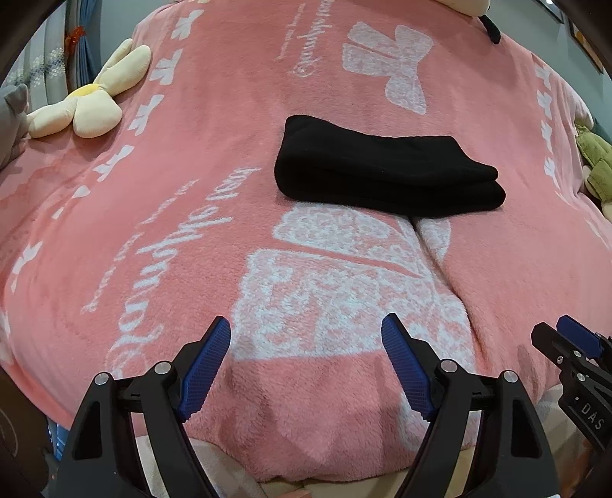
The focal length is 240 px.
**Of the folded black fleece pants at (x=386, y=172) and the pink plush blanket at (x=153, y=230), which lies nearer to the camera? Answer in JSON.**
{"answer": "pink plush blanket"}

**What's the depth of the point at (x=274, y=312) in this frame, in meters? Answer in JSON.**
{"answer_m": 0.146}

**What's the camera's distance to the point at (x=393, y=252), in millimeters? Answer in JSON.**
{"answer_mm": 203}

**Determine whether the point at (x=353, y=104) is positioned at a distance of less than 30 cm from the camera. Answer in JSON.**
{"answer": false}

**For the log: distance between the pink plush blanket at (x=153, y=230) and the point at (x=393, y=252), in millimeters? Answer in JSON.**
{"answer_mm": 229}

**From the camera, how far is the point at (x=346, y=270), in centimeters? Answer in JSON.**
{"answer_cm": 17.6}

